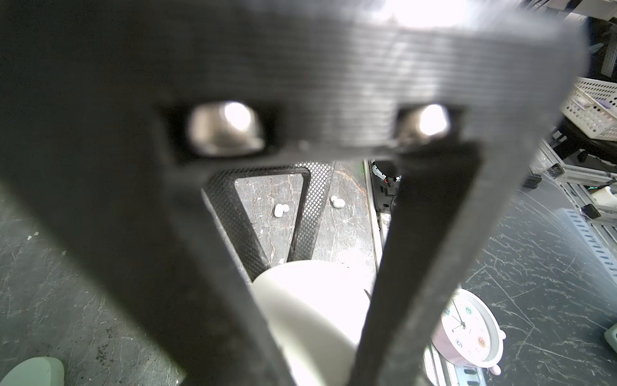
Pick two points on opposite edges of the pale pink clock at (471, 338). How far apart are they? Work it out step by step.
Actual span ≈ 8.6 cm
Edges: (459, 366), (486, 305)
Span in pixels = sqrt((486 - 459)^2 + (366 - 305)^2) = 67 px
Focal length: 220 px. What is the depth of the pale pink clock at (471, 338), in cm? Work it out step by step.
Depth = focal length * actual span / span in pixels = 220 * 8.6 / 67 = 28.2 cm
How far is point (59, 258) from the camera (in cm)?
28.3
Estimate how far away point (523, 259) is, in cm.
39.8
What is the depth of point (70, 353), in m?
0.236
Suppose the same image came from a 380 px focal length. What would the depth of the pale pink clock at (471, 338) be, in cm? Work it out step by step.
Depth = focal length * actual span / span in pixels = 380 * 8.6 / 67 = 48.8 cm
